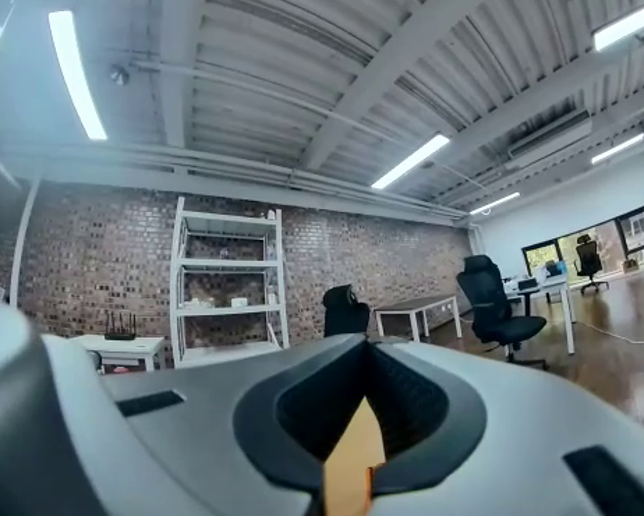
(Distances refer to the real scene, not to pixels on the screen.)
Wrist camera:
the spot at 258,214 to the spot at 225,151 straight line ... 94 centimeters
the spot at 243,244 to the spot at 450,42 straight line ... 301 centimeters
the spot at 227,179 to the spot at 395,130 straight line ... 224 centimeters
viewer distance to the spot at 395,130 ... 221 centimeters
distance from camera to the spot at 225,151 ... 250 centimeters
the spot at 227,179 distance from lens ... 259 centimeters
